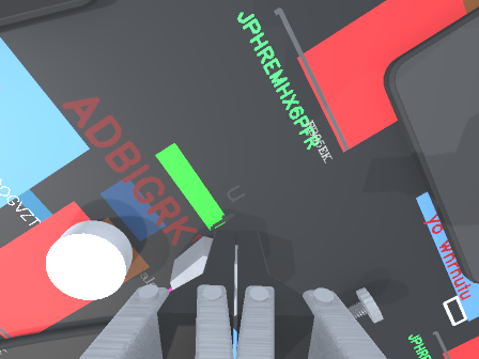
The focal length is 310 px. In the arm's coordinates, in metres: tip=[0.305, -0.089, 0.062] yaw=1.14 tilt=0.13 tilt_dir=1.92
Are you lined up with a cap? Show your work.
Cap: pixel (90, 260)
Spot straight below the gripper: (226, 194)
Gap right in the picture ≈ -0.068 m
Gap up in the picture ≈ -0.028 m
Picture right, in the arm's axes = (cos(yaw), sin(yaw)) = (cos(1.14), sin(1.14)) = (0.418, 0.909)
Picture up, in the arm's axes = (-sin(yaw), cos(yaw)) = (-0.909, 0.418)
Move = gap right × picture right + gap up × picture up = -0.068 × (0.418, 0.909) + (-0.028) × (-0.909, 0.418) = (-0.003, -0.074) m
Target = tip + move = (0.305, -0.089) + (-0.003, -0.074) = (0.302, -0.163) m
Distance to move = √((-0.003)² + (-0.074)²) = 0.074 m
Lined up (within 0.02 m)? 0.074 ≥ 0.02, so no
